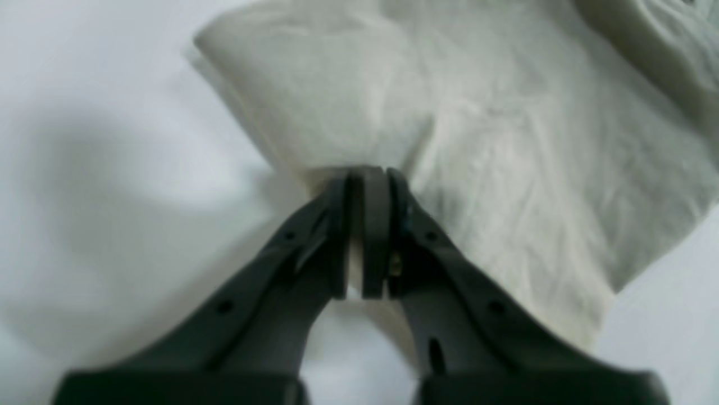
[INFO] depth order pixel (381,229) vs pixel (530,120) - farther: pixel (530,120)
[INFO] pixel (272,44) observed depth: 127 millimetres
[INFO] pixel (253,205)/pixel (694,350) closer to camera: pixel (253,205)
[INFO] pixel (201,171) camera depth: 129 millimetres
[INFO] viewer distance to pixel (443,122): 132 millimetres
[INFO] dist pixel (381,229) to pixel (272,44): 93 millimetres
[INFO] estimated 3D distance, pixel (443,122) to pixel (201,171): 105 millimetres
